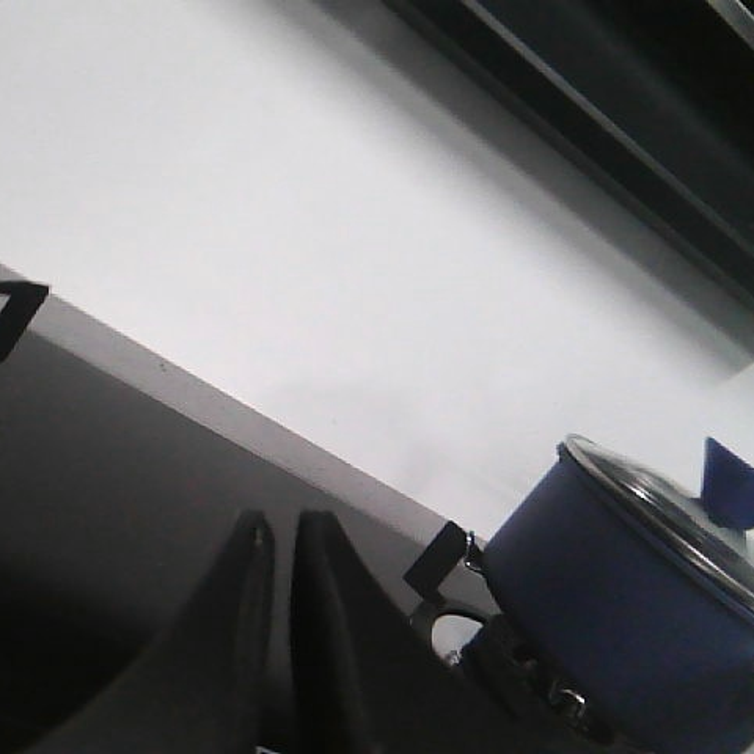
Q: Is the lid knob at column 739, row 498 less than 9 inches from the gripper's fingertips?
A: no
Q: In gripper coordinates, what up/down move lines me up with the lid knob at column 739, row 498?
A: down 5.4 inches
